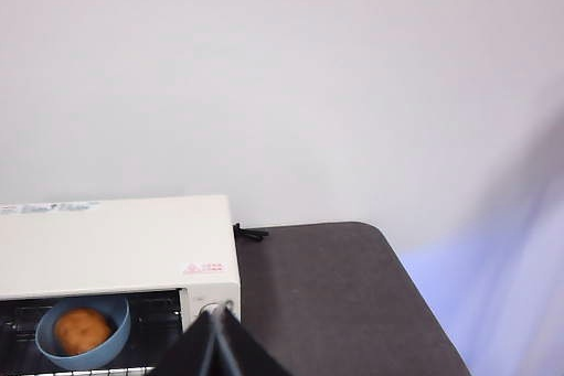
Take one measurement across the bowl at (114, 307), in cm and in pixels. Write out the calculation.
Real span ≈ 11.4 cm
Edges: (35, 332), (128, 332)
Span in the image = 128 − 35 = 93 px
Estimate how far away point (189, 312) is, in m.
0.60
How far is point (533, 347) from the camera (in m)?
1.35
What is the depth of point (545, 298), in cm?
123.8
